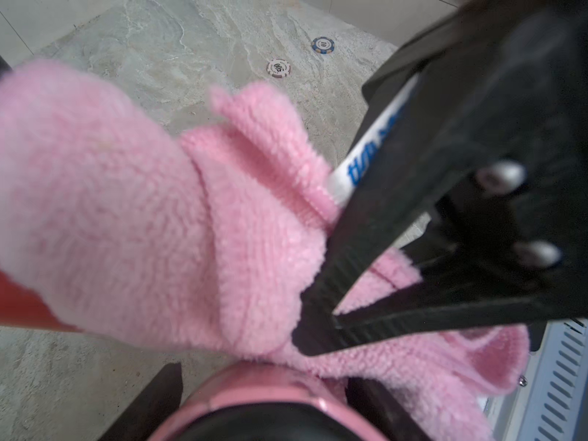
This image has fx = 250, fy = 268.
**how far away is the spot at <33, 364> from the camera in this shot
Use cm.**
20.8 cm

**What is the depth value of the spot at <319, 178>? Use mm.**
62 mm

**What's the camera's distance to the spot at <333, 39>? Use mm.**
465 mm

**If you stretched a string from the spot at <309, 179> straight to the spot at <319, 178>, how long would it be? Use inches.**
0.1 in

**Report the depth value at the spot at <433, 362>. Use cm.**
8.3 cm

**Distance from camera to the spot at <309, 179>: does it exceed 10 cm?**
no

